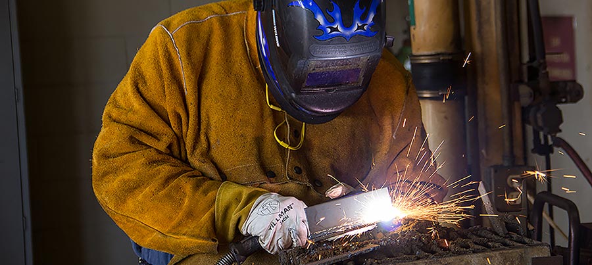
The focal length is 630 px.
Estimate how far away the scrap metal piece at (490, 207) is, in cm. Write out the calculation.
Edge pixels: (478, 183), (505, 234)
True size ~ 16.5 cm
Size in the image = sqrt((505 - 478)**2 + (234 - 183)**2) = 58 px
Distance from the camera = focal length * true size / size in the image = 630 * 16.5 / 58 = 179.2 cm
